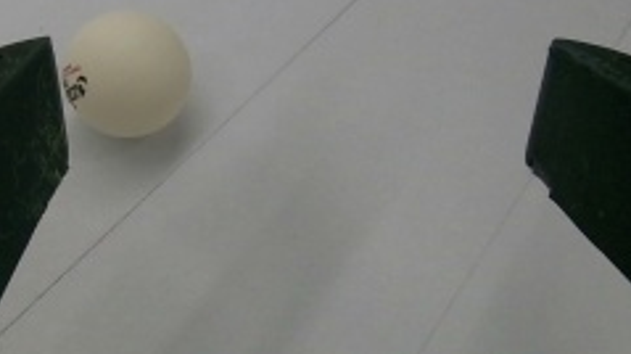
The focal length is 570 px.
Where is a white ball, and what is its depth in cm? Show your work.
Location: (128, 72)
Endpoints: (128, 11), (128, 136)
Size in pixels = 136 - 11 = 125 px
True size ≈ 3.8 cm
Depth = focal length × true size / size in pixels = 570 × 3.8 / 125 = 17.3 cm
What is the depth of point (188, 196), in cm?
18.1
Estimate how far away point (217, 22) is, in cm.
22.1
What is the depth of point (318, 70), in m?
0.21
